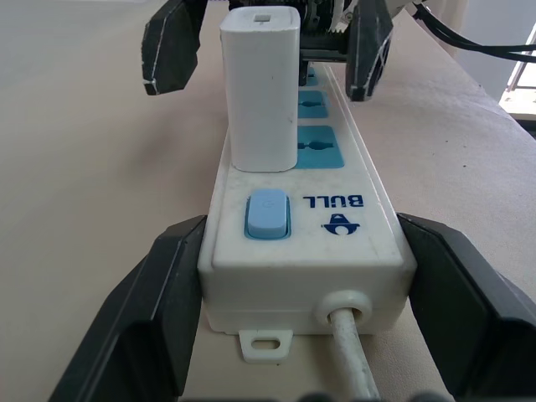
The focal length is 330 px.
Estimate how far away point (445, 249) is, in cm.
7.4
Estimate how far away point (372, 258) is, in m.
0.084
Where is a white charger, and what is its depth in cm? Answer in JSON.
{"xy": [260, 87], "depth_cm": 9.7}
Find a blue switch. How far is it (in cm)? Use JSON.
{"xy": [265, 213], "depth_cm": 9.5}
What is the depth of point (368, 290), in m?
0.089
